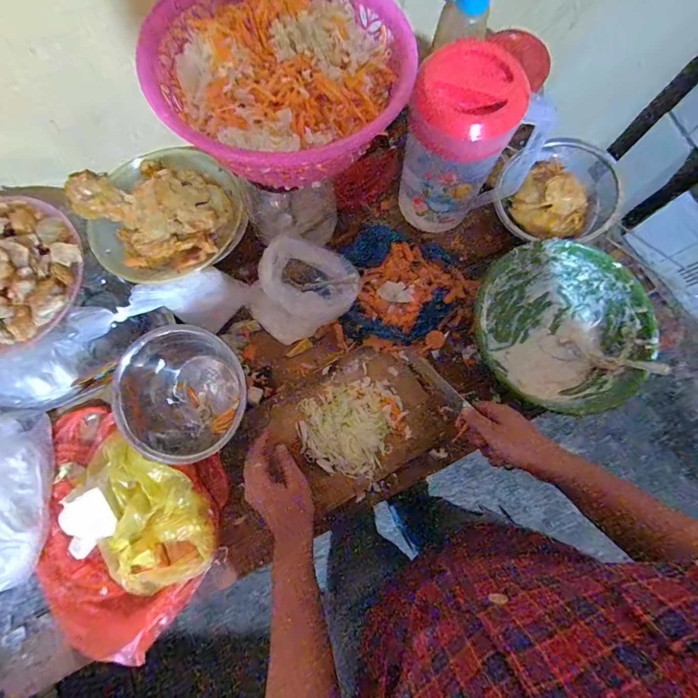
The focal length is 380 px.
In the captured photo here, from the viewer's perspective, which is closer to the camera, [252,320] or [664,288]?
[252,320]

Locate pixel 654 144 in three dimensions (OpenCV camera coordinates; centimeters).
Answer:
(97.9, -65.6, 121.9)

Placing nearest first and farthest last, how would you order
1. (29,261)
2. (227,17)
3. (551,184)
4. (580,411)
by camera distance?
(227,17) < (29,261) < (580,411) < (551,184)

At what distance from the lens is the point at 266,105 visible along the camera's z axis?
356 mm

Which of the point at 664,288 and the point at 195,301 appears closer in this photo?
the point at 195,301

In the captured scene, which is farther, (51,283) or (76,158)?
(76,158)

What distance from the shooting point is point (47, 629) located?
530mm

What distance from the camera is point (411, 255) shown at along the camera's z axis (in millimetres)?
583

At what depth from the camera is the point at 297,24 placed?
0.366 meters

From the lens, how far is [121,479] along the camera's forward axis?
50.5 cm

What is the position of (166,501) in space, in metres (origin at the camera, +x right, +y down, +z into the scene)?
(-0.238, 0.198, 0.496)

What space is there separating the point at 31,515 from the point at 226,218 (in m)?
0.477

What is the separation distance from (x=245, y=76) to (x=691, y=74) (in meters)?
1.293

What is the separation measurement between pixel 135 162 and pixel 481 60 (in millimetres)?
487

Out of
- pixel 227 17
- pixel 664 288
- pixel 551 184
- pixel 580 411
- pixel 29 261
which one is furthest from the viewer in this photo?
pixel 664 288

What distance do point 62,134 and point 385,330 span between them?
52.2cm

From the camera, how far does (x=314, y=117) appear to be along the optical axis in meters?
0.365

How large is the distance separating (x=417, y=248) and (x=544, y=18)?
59.6cm

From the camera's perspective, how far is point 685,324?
1.476 metres

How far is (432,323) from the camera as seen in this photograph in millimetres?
580

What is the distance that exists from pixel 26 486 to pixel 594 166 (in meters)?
0.919

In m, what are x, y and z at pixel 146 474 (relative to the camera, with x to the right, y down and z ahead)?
(-0.269, 0.167, 0.506)

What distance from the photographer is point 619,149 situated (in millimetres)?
1335
